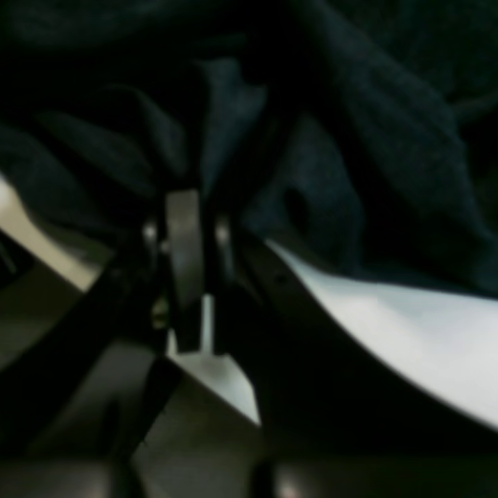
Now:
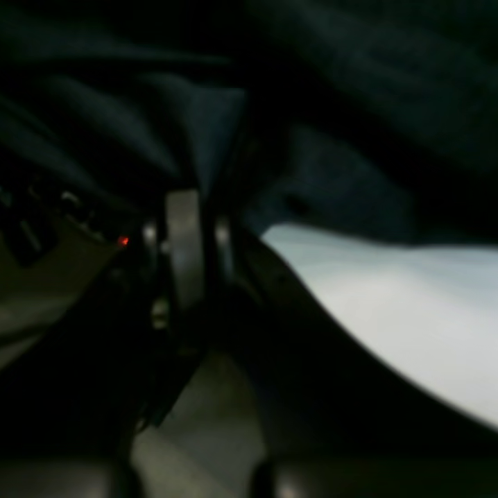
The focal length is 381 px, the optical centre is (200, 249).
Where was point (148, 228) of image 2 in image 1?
on the gripper
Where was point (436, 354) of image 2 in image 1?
hidden
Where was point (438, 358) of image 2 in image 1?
hidden
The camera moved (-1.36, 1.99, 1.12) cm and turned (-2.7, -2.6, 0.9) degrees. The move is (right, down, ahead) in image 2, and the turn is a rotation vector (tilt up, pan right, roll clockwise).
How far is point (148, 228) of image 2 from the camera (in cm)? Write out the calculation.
Match in image 1: it moves with the camera, so can't triangulate
Depth: about 9.9 cm
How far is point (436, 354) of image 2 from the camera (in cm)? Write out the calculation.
Match in image 1: hidden, so can't triangulate
Depth: about 13.6 cm
